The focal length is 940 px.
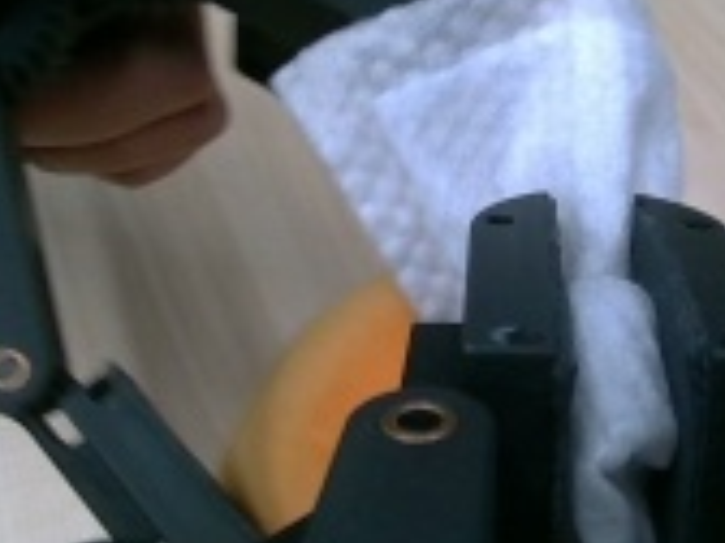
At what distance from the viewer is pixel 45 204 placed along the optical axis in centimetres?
28.9

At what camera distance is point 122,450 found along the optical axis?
127 mm

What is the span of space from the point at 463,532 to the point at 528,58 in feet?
0.27

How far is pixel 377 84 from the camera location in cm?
12.7

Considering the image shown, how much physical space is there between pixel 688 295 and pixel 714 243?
0.01m

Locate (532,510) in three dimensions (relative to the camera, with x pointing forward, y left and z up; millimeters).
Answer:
(75, -14, -19)

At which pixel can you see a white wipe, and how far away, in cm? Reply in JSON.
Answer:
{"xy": [532, 92], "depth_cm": 12.1}

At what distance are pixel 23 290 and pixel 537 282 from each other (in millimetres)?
73

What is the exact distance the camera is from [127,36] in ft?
0.55

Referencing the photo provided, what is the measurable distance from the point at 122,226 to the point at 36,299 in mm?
159

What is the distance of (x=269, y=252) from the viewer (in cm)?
27.3

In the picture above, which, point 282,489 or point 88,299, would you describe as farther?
point 88,299

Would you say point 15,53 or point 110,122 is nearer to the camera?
point 15,53

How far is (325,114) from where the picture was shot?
12.7 centimetres

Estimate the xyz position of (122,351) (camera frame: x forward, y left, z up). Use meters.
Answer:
(0.257, 0.061, -0.020)

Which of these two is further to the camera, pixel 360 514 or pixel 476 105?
pixel 476 105

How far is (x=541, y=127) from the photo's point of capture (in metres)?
0.12

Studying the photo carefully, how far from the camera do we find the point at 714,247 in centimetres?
8.8
